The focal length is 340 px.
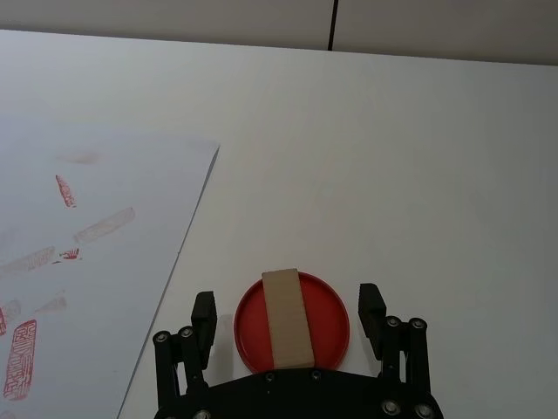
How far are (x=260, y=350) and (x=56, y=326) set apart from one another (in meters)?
0.12

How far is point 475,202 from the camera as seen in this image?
24.6 centimetres

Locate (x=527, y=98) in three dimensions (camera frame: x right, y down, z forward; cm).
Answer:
(22.6, -10.0, 30.5)

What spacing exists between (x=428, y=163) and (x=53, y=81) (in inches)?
13.58

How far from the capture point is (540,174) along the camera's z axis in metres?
0.26

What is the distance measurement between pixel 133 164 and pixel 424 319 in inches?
8.97

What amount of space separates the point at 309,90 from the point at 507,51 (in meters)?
0.21

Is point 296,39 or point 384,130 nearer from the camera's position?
point 384,130

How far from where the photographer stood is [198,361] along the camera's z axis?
0.440 feet

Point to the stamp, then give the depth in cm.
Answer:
[288, 319], 15.8 cm

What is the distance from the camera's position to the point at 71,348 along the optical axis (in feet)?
0.62

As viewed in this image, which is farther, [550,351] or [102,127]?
[102,127]

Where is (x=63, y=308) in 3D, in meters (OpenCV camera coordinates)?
(-0.125, 0.058, 0.201)

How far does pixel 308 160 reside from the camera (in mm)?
266

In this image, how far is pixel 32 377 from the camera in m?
0.18

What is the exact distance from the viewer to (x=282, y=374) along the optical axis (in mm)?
115

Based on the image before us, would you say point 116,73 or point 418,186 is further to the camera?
point 116,73

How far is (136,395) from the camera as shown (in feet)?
0.58

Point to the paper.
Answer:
(88, 262)
